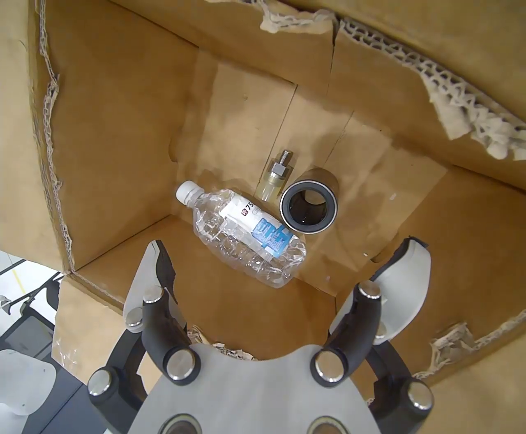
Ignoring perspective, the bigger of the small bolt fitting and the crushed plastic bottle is the crushed plastic bottle.
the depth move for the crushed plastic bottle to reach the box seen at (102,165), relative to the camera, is closer
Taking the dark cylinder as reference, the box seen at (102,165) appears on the left side in the photo.
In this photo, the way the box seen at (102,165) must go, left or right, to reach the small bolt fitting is right.
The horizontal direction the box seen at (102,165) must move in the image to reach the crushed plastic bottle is right.
